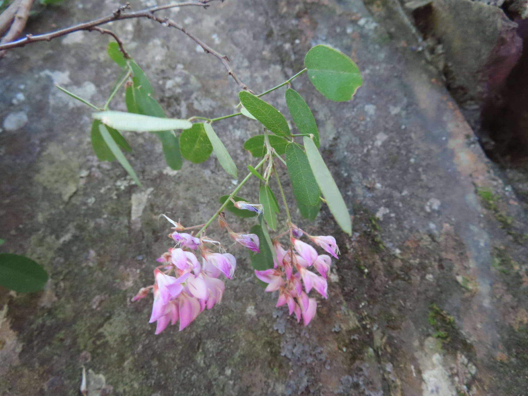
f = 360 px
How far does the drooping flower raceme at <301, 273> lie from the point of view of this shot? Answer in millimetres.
around 133 mm

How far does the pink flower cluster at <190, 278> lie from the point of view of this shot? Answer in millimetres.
around 115 mm

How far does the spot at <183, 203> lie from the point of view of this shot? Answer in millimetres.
around 186 mm

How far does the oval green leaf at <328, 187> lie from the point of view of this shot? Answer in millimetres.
around 99 mm

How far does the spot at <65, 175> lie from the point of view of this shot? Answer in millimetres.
around 184 mm

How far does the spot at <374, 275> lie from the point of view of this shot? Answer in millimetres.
around 172 mm

